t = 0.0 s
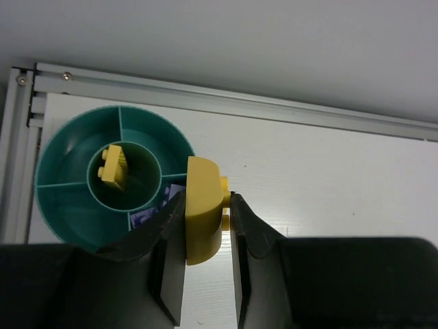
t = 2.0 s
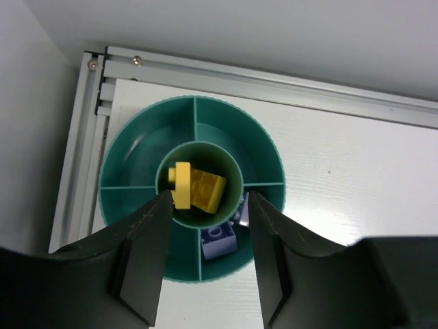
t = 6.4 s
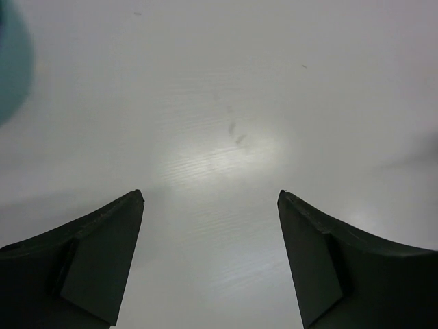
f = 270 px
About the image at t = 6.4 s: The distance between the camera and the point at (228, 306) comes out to thirty-one centimetres.
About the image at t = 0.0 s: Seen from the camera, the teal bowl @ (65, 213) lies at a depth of twenty-nine centimetres.
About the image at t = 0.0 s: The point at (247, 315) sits seven centimetres from the camera.
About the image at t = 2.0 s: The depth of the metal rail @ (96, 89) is thirty-three centimetres.
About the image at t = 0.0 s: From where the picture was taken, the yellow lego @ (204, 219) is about thirteen centimetres away.
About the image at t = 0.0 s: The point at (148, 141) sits thirty-three centimetres from the camera.
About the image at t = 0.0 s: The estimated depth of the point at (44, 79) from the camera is thirty-five centimetres.
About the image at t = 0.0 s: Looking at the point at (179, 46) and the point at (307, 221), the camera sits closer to the point at (179, 46).
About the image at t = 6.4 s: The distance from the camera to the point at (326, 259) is eight centimetres.
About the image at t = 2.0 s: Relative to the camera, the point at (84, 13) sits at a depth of thirty centimetres.
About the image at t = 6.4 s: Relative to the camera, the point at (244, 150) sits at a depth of thirty-two centimetres.
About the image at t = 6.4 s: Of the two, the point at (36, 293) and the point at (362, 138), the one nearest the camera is the point at (36, 293).
